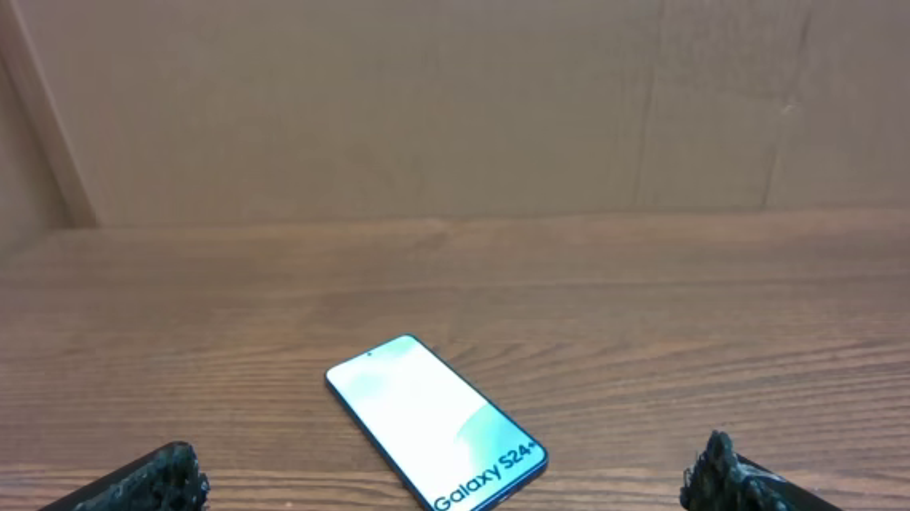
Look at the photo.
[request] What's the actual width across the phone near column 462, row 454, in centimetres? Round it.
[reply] 7
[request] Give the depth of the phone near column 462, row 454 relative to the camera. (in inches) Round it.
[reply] 12
